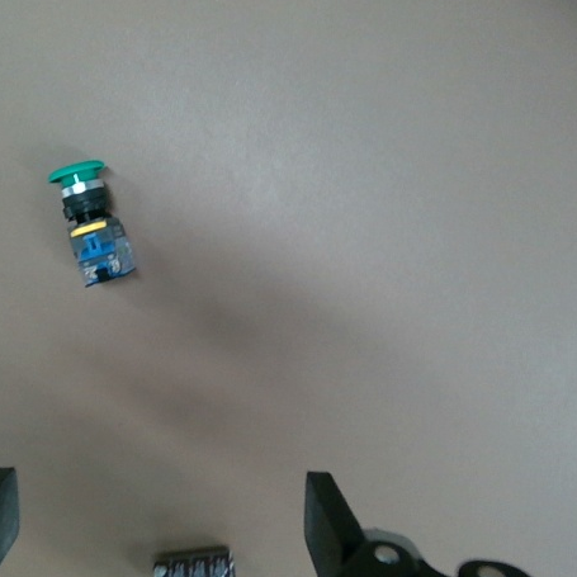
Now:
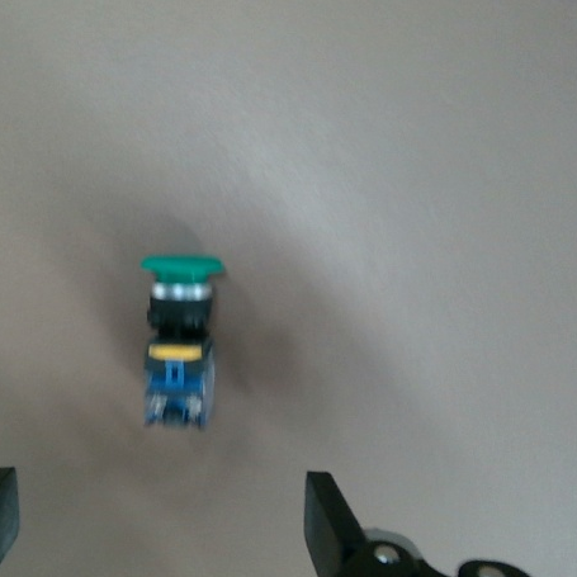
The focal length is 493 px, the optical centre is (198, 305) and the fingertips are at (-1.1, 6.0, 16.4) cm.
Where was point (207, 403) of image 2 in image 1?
[123, 260]
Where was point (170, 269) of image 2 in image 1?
[66, 173]
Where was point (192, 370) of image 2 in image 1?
[104, 240]
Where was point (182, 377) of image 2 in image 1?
[99, 246]
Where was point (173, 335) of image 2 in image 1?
[85, 220]
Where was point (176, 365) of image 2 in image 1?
[92, 238]
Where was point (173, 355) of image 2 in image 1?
[86, 230]
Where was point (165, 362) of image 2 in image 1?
[83, 237]
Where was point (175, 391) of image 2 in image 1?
[98, 257]
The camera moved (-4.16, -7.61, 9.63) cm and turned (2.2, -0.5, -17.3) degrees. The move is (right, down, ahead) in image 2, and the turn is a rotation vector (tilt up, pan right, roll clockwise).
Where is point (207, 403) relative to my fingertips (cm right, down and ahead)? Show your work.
Match in image 1: (123, 260)
Lens distortion: small
Without the rotation = (123, 260) rotated by (-2.2, 0.5, 17.3) degrees = (141, 259)
Shift in y = 259 − 403 = -144 px
Pixels from centre = 259 − 305 = -46 px
Depth = (focal length × move down − pixels from centre × move ahead) ÷ shift = (493 × (-7.61) − (-46) × 9.63) ÷ (-144) = (-3751.73 − (-442.98)) ÷ (-144) = -3308.75 ÷ (-144) = 23.0 cm
Right of the camera = (x − centre x) × depth ÷ focal length = (207 − 198) × 23.0 ÷ 493 = 0.4 cm
Down from the camera = (y − centre y) × depth ÷ focal length = (403 − 305) × 23.0 ÷ 493 = 4.6 cm
Offset = (right, down, depth) − fingertips = (0.4, 4.6, 23.0) − (-1.1, 6.0, 16.4) = (1.5, -1.4, 6.6) cm
Would the fingertips close on that exact spot? no
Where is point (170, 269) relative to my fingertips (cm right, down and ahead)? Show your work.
Match in image 1: (66, 173)
Lens distortion: small
Without the rotation = (66, 173) rotated by (-2.2, 0.5, 17.3) degrees = (114, 161)
Shift in y = 161 − 269 = -108 px
Pixels from centre = 161 − 305 = -144 px
Depth = (focal length × move down − pixels from centre × move ahead) ÷ shift = (493 × (-7.61) − (-144) × 9.63) ÷ (-108) = (-3751.73 − (-1386.72)) ÷ (-108) = -2365.01 ÷ (-108) = 21.9 cm
Right of the camera = (x − centre x) × depth ÷ focal length = (170 − 198) × 21.9 ÷ 493 = -1.2 cm
Down from the camera = (y − centre y) × depth ÷ focal length = (269 − 305) × 21.9 ÷ 493 = -1.6 cm
Offset = (right, down, depth) − fingertips = (-1.2, -1.6, 21.9) − (-1.1, 6.0, 16.4) = (-0.1, -7.6, 5.5) cm
Would the fingertips close on that exact spot? no
